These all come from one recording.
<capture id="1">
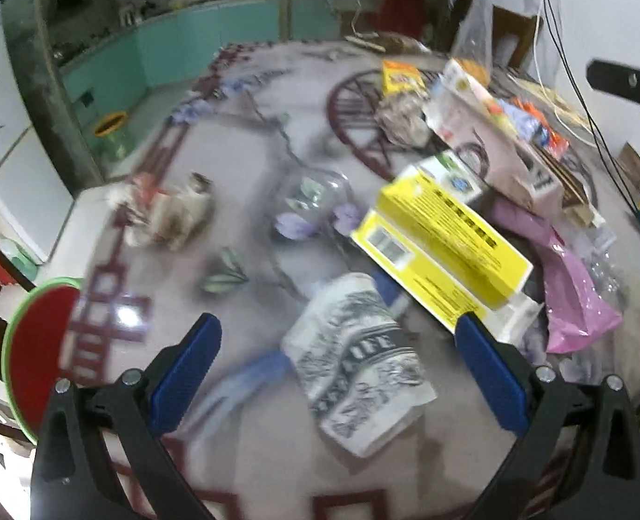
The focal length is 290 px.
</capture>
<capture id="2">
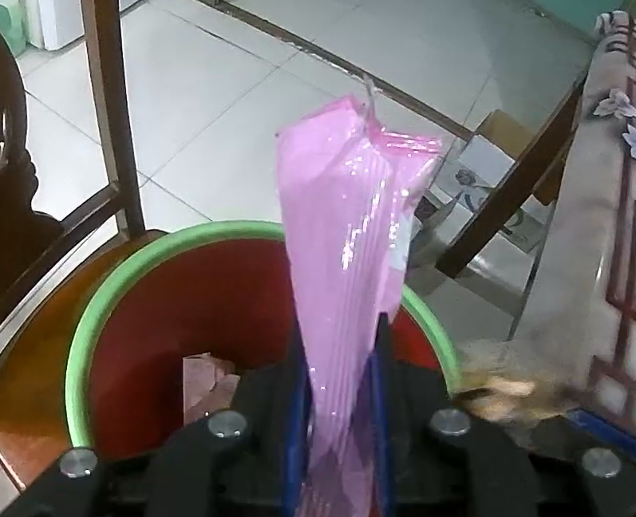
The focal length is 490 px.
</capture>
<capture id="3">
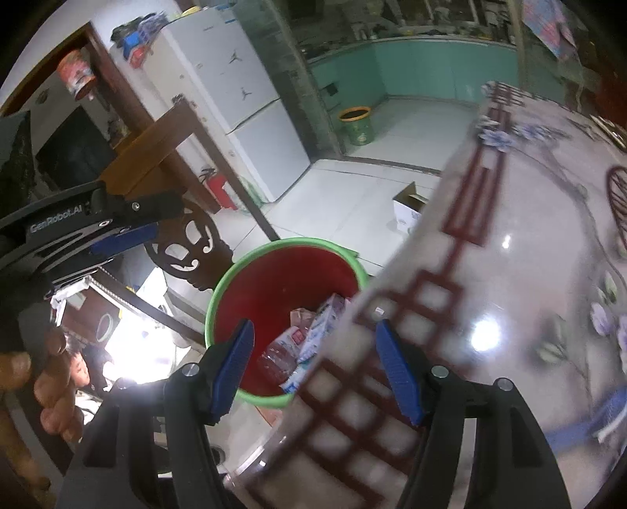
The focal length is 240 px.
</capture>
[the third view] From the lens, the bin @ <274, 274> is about 16 inches away.
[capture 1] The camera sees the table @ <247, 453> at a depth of 5 inches.
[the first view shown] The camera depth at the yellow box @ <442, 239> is 6 inches.
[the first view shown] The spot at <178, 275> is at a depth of 8 inches.
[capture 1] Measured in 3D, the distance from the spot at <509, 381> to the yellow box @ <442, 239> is 4 inches.
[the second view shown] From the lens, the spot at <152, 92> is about 51 inches away.
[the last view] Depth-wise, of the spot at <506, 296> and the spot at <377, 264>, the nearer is the spot at <506, 296>.
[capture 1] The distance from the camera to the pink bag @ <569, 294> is 6 inches.
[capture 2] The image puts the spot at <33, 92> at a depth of 47 inches.
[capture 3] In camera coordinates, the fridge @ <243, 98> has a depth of 45 inches.
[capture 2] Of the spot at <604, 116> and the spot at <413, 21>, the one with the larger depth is the spot at <413, 21>.
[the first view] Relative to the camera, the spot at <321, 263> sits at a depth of 8 inches.
